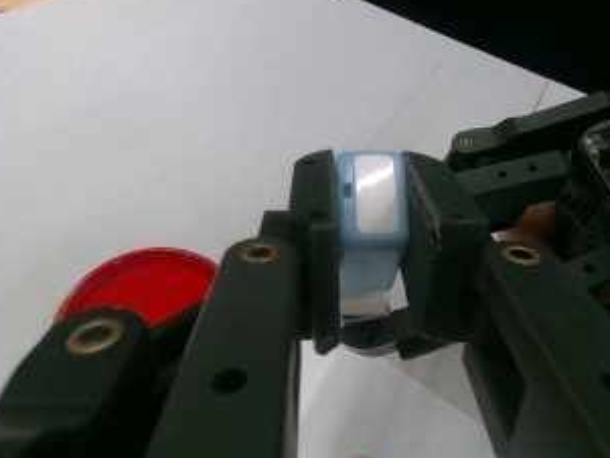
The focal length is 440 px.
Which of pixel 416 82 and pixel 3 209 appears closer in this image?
pixel 3 209

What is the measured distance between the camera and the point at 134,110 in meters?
0.302

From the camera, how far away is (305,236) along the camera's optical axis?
0.281ft

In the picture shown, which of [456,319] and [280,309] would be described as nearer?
[280,309]

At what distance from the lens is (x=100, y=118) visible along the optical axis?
11.55 inches

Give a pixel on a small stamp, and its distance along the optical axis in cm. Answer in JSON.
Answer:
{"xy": [369, 225], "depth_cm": 9.9}

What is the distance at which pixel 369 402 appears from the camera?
0.652 ft

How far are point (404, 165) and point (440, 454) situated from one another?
14.5 centimetres

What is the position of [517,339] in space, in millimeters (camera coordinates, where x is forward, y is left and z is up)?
(63, -32, -16)

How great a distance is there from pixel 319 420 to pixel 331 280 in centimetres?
12.8

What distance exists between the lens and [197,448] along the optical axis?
0.045m

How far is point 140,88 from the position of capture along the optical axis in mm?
318

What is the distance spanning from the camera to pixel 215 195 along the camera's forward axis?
0.265m

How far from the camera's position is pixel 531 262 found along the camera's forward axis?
0.073 meters

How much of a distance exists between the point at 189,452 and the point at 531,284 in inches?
2.16

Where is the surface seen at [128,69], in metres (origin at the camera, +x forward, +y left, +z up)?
(0.329, 0.128, 0.116)

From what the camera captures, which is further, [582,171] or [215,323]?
[582,171]

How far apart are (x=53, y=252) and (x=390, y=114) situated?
243 mm
